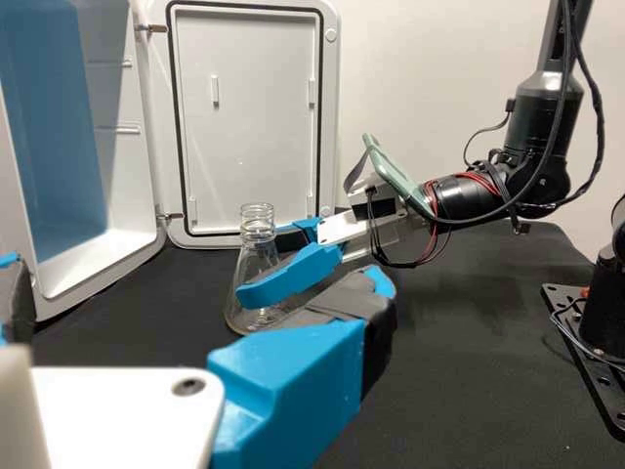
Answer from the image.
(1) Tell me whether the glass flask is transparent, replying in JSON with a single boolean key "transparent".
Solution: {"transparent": true}
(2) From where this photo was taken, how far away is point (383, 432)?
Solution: It's roughly 0.334m from the lens.
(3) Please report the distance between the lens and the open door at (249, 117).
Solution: 0.627m or so.
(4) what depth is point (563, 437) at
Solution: Maybe 0.334m.
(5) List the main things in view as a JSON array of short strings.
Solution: ["glass flask", "black robot arm", "blue gripper fingers", "white container with an open door", "black table surface", "cables", "pale wall"]
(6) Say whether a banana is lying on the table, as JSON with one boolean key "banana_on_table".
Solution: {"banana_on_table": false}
